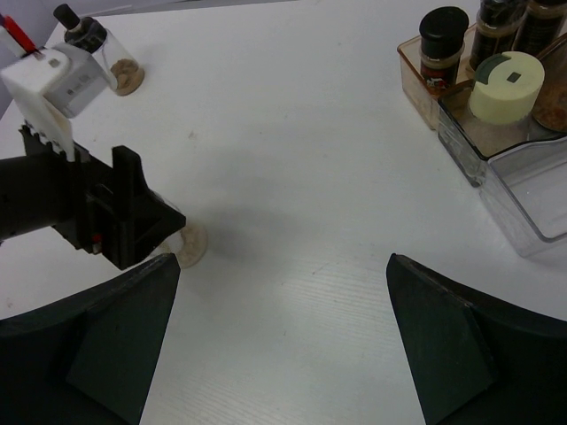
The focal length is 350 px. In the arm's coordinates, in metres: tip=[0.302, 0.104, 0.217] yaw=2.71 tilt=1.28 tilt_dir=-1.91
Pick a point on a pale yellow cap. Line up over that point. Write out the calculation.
Pale yellow cap: pixel (508, 79)
Spot straight below the gripper: (353, 318)
Error right in the picture: about 0.147 m
Error up in the picture: about 0.158 m
Picture right, in the arm's axes = (cos(yaw), sin(yaw)) = (cos(2.71), sin(2.71)) = (-0.908, 0.418)
Picture up, in the arm's axes = (-sin(yaw), cos(yaw)) = (-0.418, -0.908)
Move = error right * picture right + error up * picture up = 0.147 * (-0.908, 0.418) + 0.158 * (-0.418, -0.908) = (-0.200, -0.082) m
New position = tip + move = (0.302, 0.104) + (-0.200, -0.082) = (0.102, 0.022) m
Distance to move = sqrt((-0.200)^2 + (-0.082)^2) = 0.216 m
Lined up to begin with (within 0.02 m)? 0.216 >= 0.02, so no
